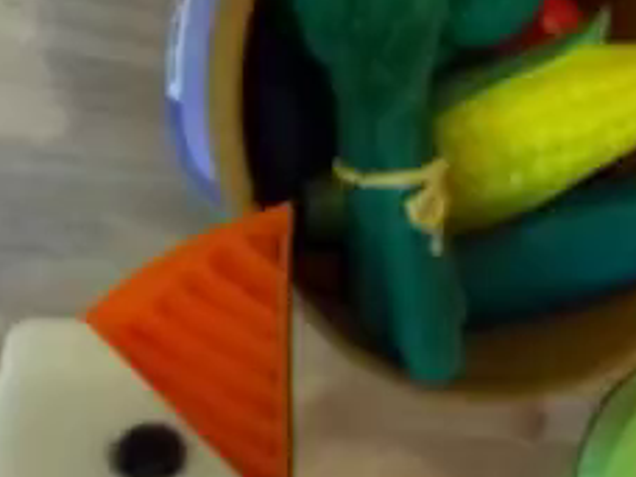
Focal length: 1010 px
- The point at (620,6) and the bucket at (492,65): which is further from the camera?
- Of the point at (620,6) and the bucket at (492,65), the one farther from the camera is the point at (620,6).
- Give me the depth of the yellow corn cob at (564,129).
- The yellow corn cob at (564,129) is at a depth of 218mm.
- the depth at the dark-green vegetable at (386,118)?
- The scene depth at the dark-green vegetable at (386,118) is 201mm.
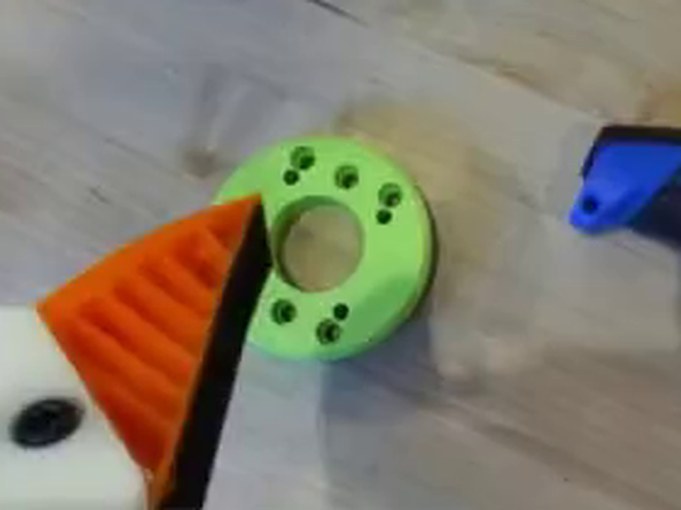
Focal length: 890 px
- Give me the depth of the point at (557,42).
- The point at (557,42) is at a depth of 367mm.
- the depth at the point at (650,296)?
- The scene depth at the point at (650,296) is 347mm.
